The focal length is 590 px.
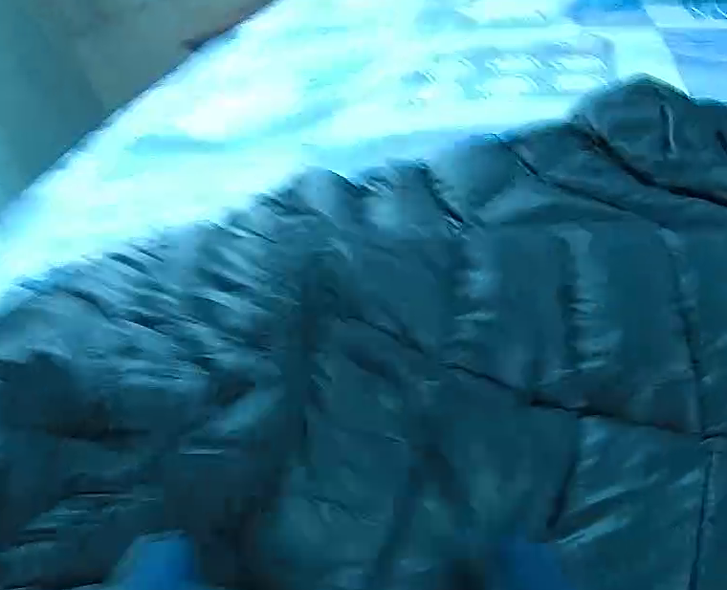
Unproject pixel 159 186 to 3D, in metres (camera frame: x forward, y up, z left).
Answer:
(0.419, 0.085, 0.151)

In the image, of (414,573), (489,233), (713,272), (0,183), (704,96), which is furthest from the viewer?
(0,183)

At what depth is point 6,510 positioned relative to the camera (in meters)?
0.157

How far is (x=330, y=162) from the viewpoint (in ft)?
1.166

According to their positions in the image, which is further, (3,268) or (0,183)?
(0,183)

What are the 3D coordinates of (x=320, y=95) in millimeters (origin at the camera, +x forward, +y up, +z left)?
(466, 166, 34)

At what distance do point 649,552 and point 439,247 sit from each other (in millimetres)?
139

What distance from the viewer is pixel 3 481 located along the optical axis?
161 millimetres

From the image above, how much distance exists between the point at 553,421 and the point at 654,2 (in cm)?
52.6

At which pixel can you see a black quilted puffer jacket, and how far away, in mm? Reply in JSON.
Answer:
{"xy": [681, 390], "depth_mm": 161}

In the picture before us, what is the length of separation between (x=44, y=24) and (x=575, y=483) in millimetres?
2516

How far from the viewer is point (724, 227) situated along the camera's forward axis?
207mm

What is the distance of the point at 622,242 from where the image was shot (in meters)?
0.212

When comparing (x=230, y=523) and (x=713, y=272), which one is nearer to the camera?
(x=230, y=523)

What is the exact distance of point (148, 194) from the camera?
0.415 meters

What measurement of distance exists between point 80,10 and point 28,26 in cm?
24.4

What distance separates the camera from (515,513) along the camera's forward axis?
0.146 metres

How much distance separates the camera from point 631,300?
19.0 cm
